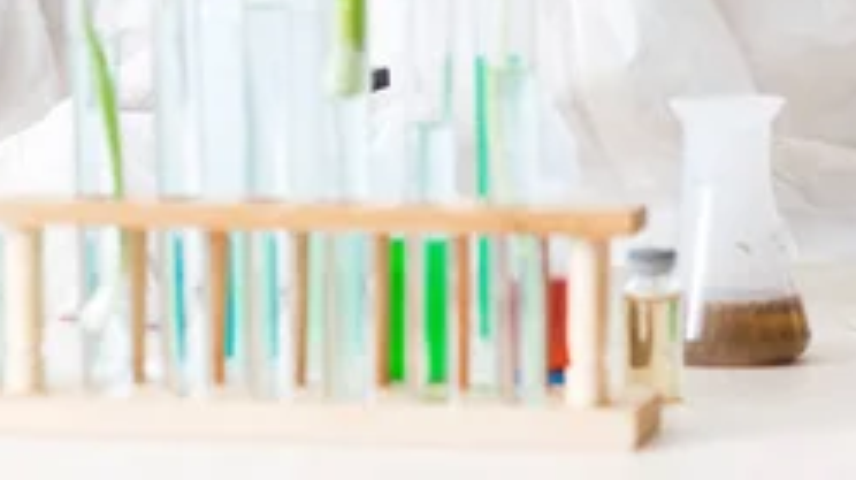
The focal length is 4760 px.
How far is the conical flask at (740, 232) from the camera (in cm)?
179.2
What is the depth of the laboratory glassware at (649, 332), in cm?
169.3
